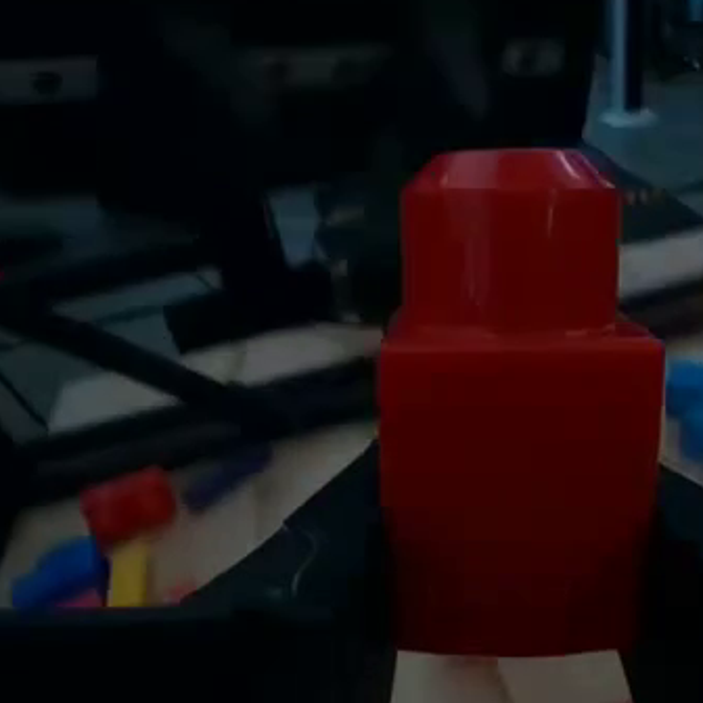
A grasp on the chunky red block requires a jaw opening of about 3.1 centimetres.
From one end to the other, the chunky red block is roughly 6.0 centimetres.
